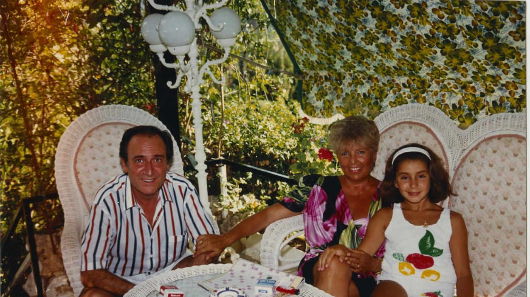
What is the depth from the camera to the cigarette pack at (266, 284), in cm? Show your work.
Edge pixels: (254, 285), (276, 285)
True span parallel to the image plane: about 7.0 cm
Span in the image = 276 - 254 = 22 px
Focal length: about 460 px
Distance = focal length * true span / span in the image = 460 * 7.0 / 22 = 146.4 cm
